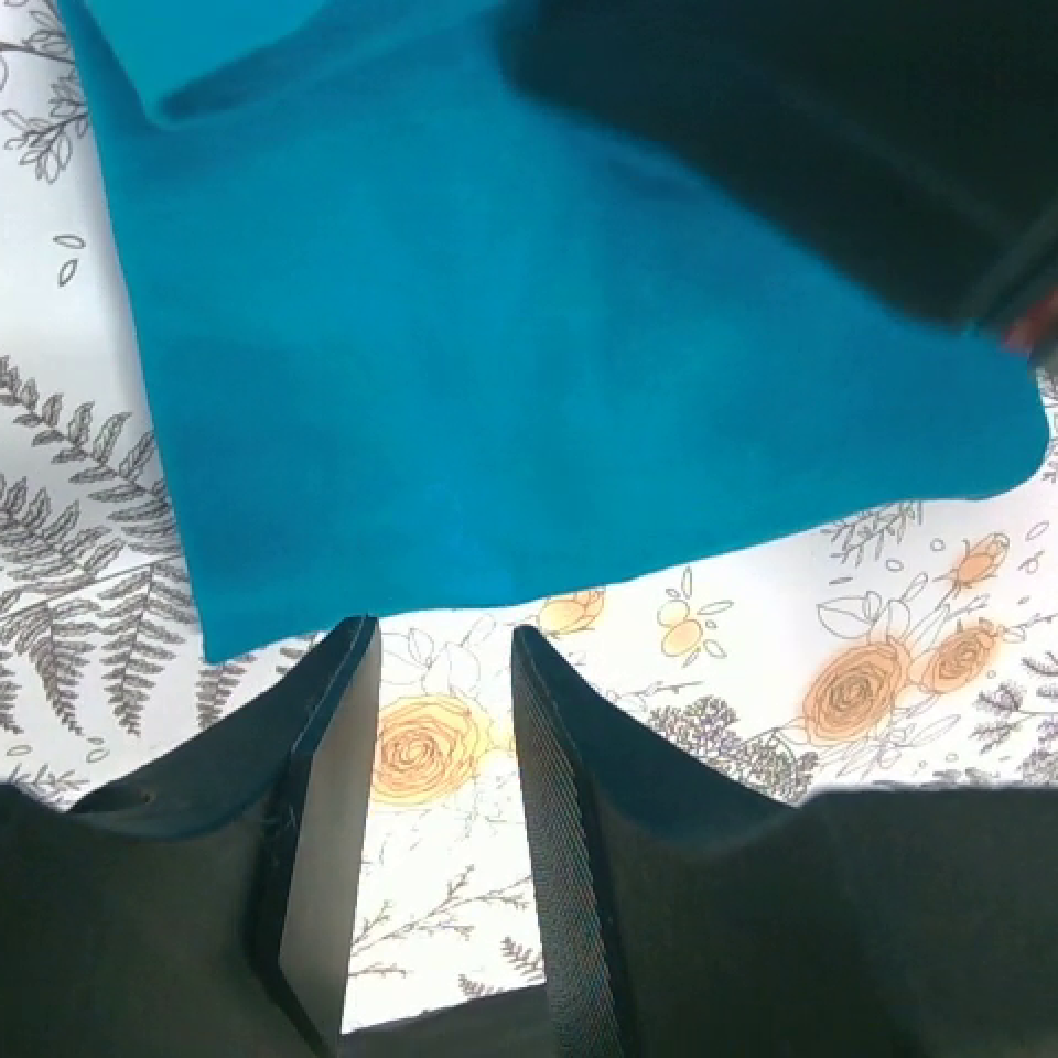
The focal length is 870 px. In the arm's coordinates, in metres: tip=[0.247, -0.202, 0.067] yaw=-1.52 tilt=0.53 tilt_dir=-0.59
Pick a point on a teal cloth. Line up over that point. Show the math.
Teal cloth: at (474, 353)
Spot straight below the gripper: (366, 522)
Gap right in the image ~ 0.024 m
Gap up in the image ~ 0.036 m
Image right, in the arm's axes = (cos(yaw), sin(yaw)) = (cos(-1.52), sin(-1.52)) = (0.051, -0.999)
Image up, in the arm's axes = (-sin(yaw), cos(yaw)) = (0.999, 0.051)
Move = gap right * image right + gap up * image up = 0.024 * (0.051, -0.999) + 0.036 * (0.999, 0.051) = (0.037, -0.022) m
Goal = tip + move = (0.247, -0.202) + (0.037, -0.022) = (0.284, -0.224) m
Distance to move = sqrt(0.037**2 + (-0.022)**2) = 0.043 m
Lined up already (within 0.02 m)? 0.043 >= 0.02, so no
